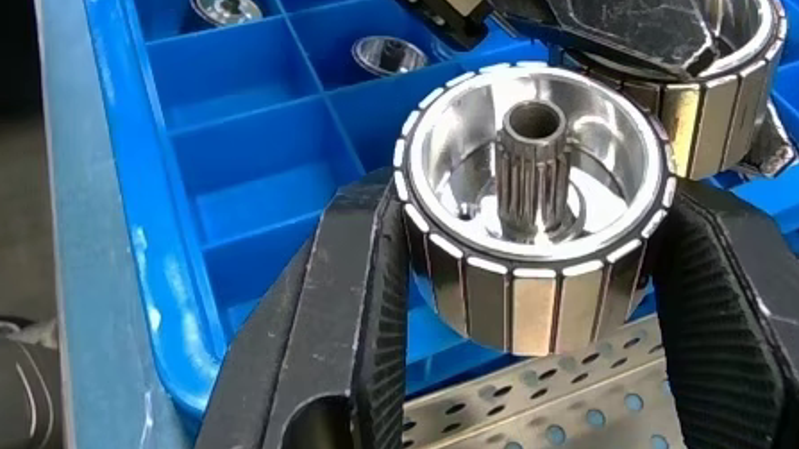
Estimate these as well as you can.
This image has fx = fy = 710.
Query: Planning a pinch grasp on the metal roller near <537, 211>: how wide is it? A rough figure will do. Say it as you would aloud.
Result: Three centimetres.
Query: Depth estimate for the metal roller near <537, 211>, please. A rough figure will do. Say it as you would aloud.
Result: Nine centimetres.
